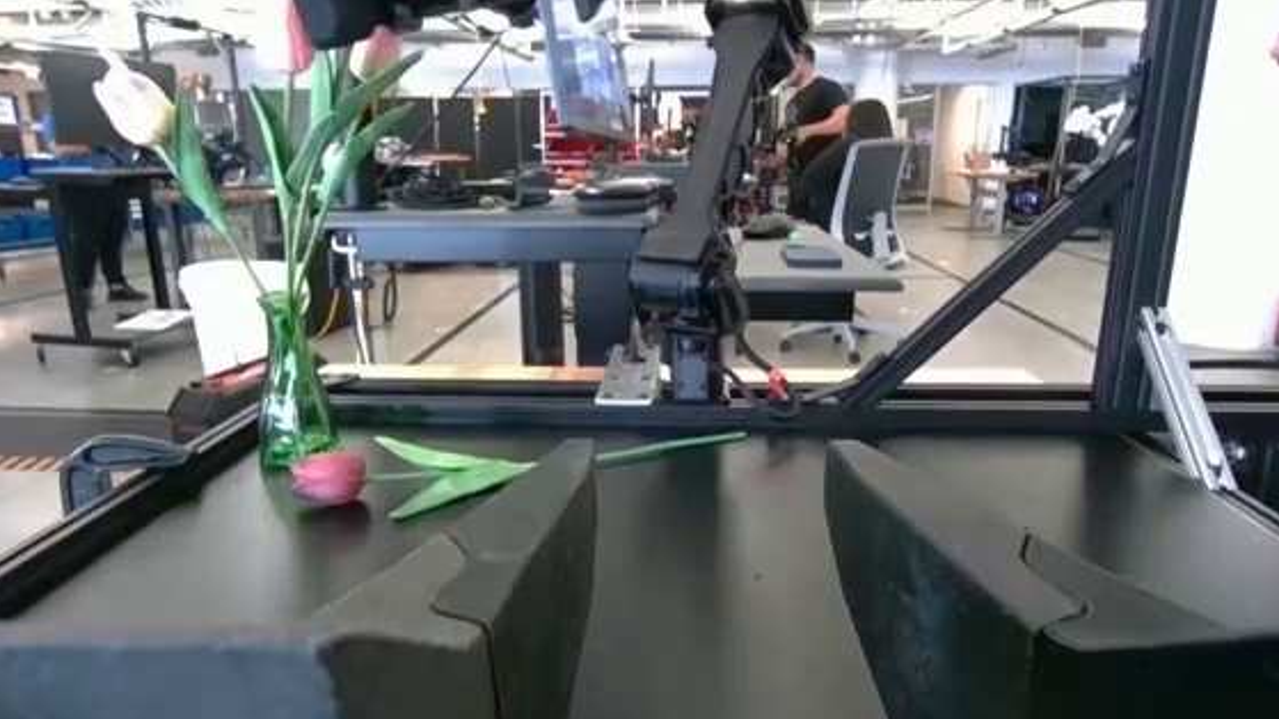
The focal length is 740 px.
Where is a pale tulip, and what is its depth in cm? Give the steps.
Location: (129, 95)
Edge pixels: (105, 76), (168, 139)
Size in the image = √((168 - 105)² + (139 - 76)²) = 89 px
Actual size ≈ 5.8 cm
Depth = focal length · actual size / size in the image = 740 · 5.8 / 89 = 48.2 cm
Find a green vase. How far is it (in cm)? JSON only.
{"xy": [298, 424], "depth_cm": 55.5}
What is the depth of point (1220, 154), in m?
3.444
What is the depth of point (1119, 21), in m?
4.243
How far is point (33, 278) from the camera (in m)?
5.192
